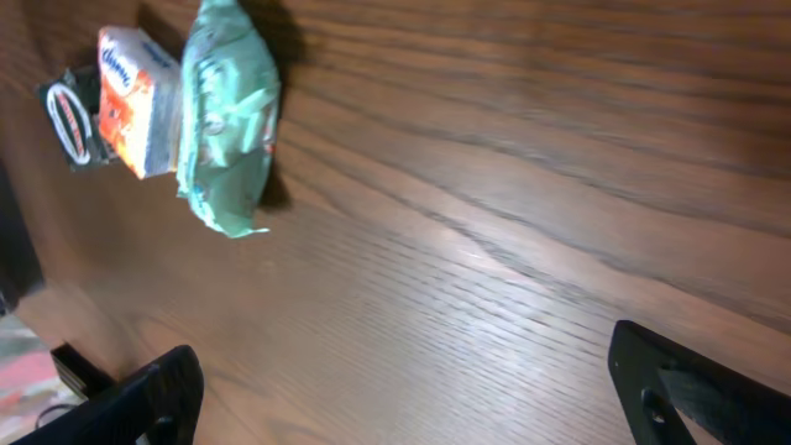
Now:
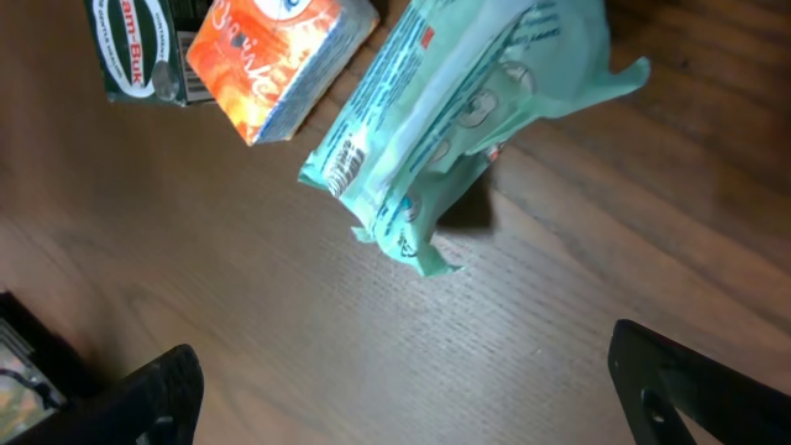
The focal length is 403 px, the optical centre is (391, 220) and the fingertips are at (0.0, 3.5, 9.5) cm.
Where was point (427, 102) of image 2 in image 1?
[186, 125]
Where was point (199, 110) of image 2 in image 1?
[119, 164]
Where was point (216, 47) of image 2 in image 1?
[107, 120]
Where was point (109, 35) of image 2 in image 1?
[62, 127]
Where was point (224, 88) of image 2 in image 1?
[117, 145]
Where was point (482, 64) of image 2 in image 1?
[194, 97]
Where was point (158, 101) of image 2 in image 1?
[95, 163]
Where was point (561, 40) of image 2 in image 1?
[223, 73]
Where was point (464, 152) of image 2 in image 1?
[235, 151]
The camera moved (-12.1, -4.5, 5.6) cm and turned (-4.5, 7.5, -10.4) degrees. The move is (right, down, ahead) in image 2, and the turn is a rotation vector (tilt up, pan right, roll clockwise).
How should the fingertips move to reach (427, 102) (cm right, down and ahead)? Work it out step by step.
Same point in image 1: (186, 125)
Lens distortion: small
Corrected for the turn = (186, 125) rotated by (4.5, -7.5, 10.4) degrees = (134, 37)
Shift in x = 134 - 427 = -293 px
Pixels from centre = 134 - 391 = -257 px
Depth = (focal length * move right - pixels from centre * move ahead) / shift = (403 * (-12.1) - (-257) * 5.6) / (-293) = (-4876.3 - (-1439.2)) / (-293) = -3437.1 / (-293) = 11.7 cm
Right of the camera = (x - centre x) * depth / focal length = (427 - 391) * 11.7 / 403 = 1.0 cm
Down from the camera = (y - centre y) * depth / focal length = (102 - 220) * 11.7 / 403 = -3.4 cm
From the fingertips = (right, down, depth) - fingertips = (1.0, -3.4, 11.7) - (0.0, 3.5, 9.5) = (1.0, -6.9, 2.2) cm
If I closed now, would that point be between the fingertips? no
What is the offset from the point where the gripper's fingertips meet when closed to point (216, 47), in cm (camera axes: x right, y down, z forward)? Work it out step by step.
Same point in image 1: (107, 120)
Lens distortion: small
Corrected for the turn = (107, 120) rotated by (4.5, -7.5, 10.4) degrees = (39, 10)
Shift in x = 39 - 216 = -177 px
Pixels from centre = 39 - 391 = -352 px
Depth = (focal length * move right - pixels from centre * move ahead) / shift = (403 * (-12.1) - (-352) * 5.6) / (-177) = (-4876.3 - (-1971.2)) / (-177) = -2905.1 / (-177) = 16.4 cm
Right of the camera = (x - centre x) * depth / focal length = (216 - 391) * 16.4 / 403 = -7.1 cm
Down from the camera = (y - centre y) * depth / focal length = (47 - 220) * 16.4 / 403 = -7.0 cm
From the fingertips = (right, down, depth) - fingertips = (-7.1, -7.0, 16.4) - (0.0, 3.5, 9.5) = (-7.1, -10.5, 6.9) cm
If I closed now, would that point be between the fingertips? no
